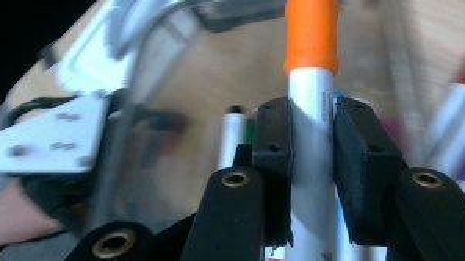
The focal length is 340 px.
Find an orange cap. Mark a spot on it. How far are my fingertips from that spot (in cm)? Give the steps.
Where the fingertips would meet: pixel (305, 132), depth ≈ 11.2 cm
Orange cap: pixel (312, 5), depth ≈ 11.5 cm
Ahead = object depth − fingertip depth = 11.5 − 11.2 = 0.3 cm
Right of the fingertips ≈ 0.3 cm
Down from the fingertips ≈ -4.3 cm
Distance = √(ahead² + right² + down²) = √(0.3² + 0.3² + (-4.3)²) = 4.3 cm
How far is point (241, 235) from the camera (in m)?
0.058
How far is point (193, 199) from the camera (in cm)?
30.9
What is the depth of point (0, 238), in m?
0.275
